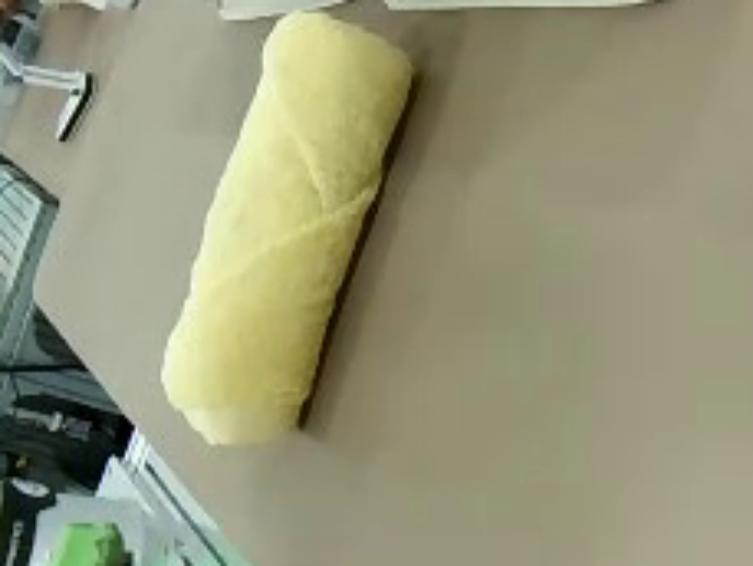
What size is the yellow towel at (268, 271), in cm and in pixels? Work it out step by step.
Actual span: about 22.1 cm
Edge pixels: (211, 442), (351, 27)
Span in the image = sqrt((351 - 211)^2 + (442 - 27)^2) = 438 px
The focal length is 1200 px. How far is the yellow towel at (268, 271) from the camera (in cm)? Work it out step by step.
Distance = focal length * actual span / span in the image = 1200 * 22.1 / 438 = 60.5 cm
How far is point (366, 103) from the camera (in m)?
0.601
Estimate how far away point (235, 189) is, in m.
0.608
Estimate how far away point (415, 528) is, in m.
0.499
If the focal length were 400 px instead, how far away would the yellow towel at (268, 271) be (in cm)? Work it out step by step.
Distance = focal length * actual span / span in the image = 400 * 22.1 / 438 = 20.2 cm
